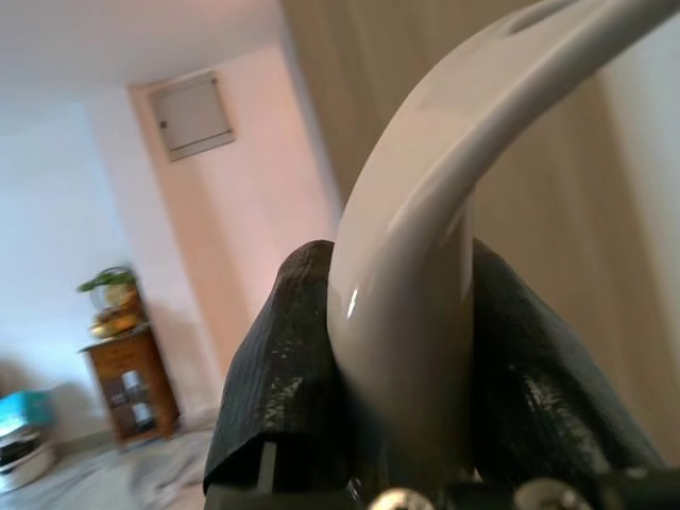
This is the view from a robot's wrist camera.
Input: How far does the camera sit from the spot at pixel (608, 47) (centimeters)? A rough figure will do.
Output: 6
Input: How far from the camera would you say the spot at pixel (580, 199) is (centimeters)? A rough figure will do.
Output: 70
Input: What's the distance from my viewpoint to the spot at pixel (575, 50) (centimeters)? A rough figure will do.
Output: 6
